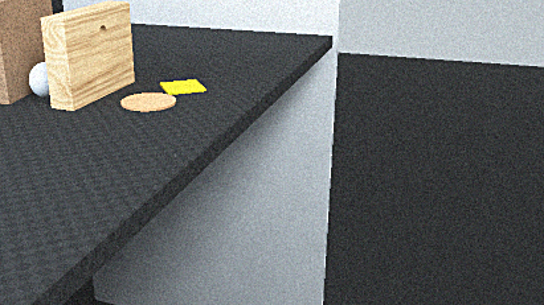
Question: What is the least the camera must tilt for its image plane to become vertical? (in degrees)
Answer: 22

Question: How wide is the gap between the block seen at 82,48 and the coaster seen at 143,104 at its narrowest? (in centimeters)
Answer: 4.4

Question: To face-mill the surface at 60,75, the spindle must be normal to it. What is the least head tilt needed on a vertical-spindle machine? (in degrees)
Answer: 90

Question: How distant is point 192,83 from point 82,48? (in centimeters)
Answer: 20.7

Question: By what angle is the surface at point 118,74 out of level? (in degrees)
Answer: 90

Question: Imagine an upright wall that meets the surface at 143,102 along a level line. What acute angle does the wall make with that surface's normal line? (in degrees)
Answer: 1

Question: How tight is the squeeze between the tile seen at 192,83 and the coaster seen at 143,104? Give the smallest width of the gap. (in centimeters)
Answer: 0.7

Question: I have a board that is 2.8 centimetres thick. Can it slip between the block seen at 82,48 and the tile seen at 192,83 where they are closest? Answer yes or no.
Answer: yes

